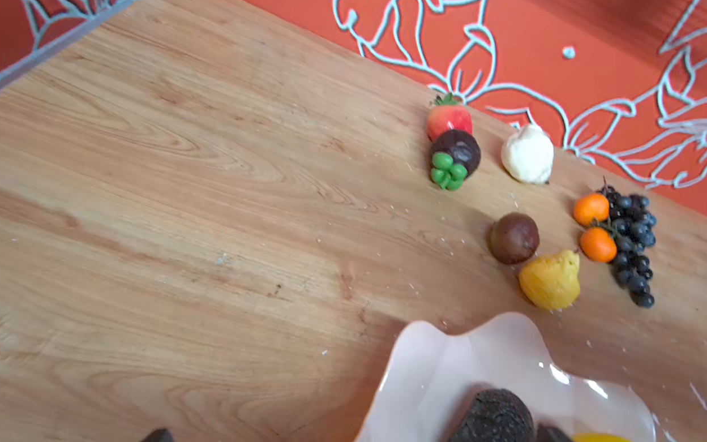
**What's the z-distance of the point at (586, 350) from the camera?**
38.8 centimetres, roughly.

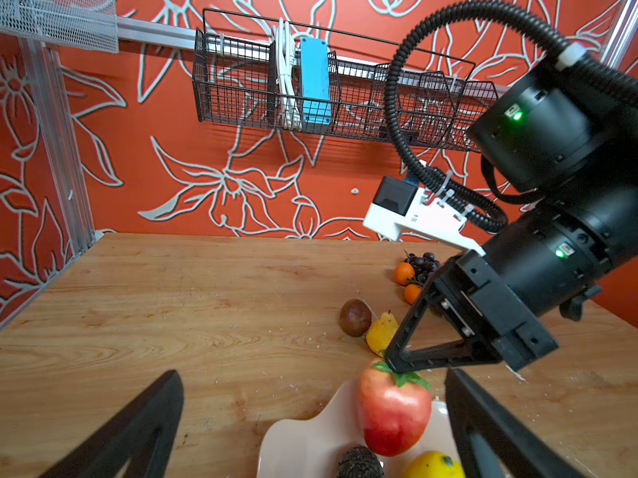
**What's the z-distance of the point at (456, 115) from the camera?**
63.1 centimetres, roughly.

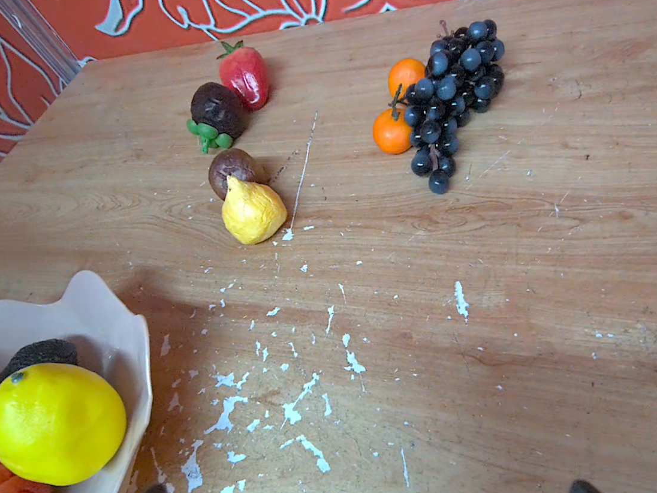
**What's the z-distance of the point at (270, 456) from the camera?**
27.6 centimetres, roughly.

